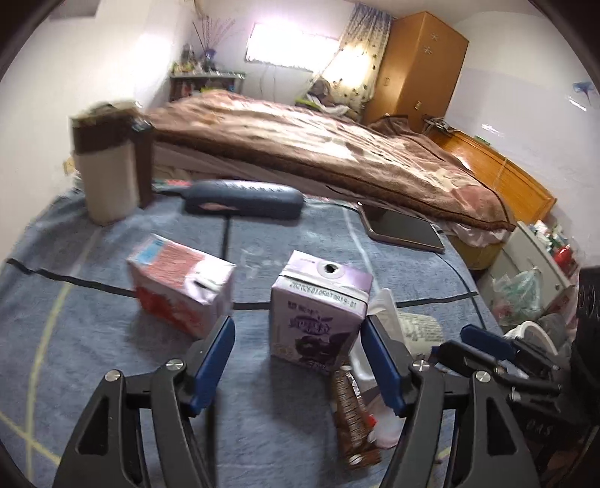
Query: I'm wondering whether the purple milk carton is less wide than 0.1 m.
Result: Yes.
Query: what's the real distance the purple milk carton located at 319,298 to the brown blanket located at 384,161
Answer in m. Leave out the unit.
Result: 0.956
